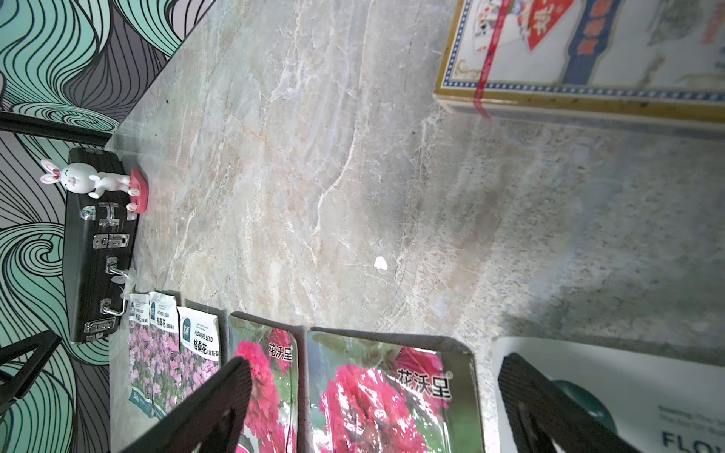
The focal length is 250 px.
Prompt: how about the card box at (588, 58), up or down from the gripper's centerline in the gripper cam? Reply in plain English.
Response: Shift up.

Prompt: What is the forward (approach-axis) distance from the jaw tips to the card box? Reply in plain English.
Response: About 3.3 cm, forward only.

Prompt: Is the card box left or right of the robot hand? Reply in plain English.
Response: Hmm, right.

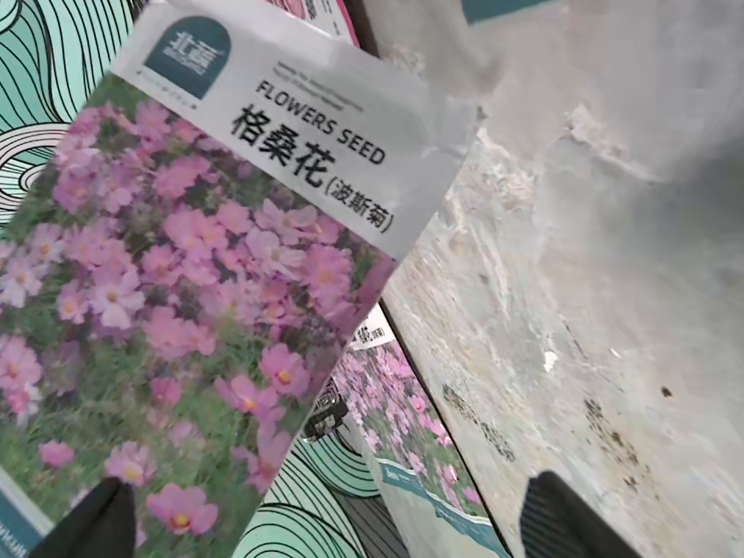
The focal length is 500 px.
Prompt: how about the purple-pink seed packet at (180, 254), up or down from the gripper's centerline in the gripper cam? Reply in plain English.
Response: Shift up.

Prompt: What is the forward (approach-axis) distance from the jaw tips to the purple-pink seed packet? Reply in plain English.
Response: About 5.7 cm, forward only.

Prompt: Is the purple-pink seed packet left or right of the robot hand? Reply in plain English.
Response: Hmm, left.

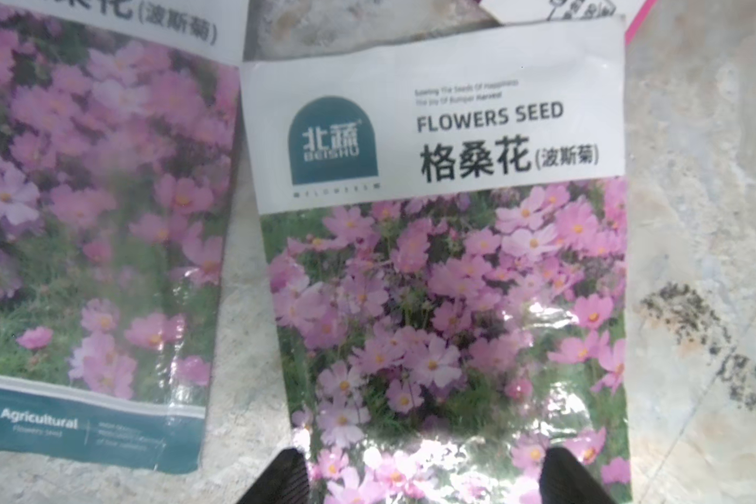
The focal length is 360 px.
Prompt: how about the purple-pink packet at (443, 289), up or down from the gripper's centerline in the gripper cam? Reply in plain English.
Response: Shift up.

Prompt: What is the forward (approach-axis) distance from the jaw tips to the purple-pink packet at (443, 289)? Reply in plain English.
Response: About 3.8 cm, forward only.

